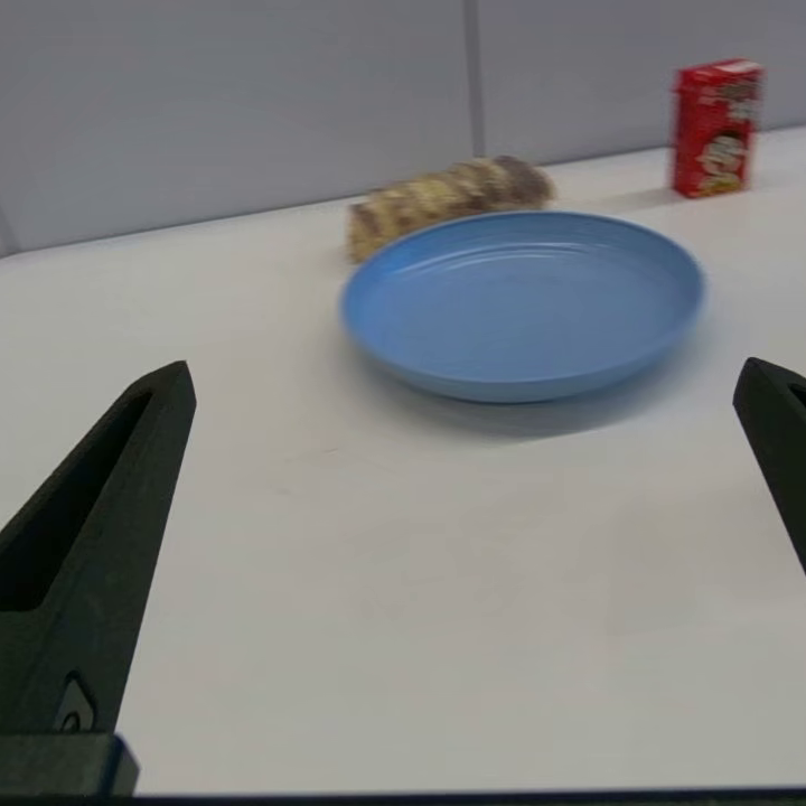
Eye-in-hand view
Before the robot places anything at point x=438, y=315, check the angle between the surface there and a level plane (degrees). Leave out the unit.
1

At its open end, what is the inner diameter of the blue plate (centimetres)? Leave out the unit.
19.1

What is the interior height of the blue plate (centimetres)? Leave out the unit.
2.0

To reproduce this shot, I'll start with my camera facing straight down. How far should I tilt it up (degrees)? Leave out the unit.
55

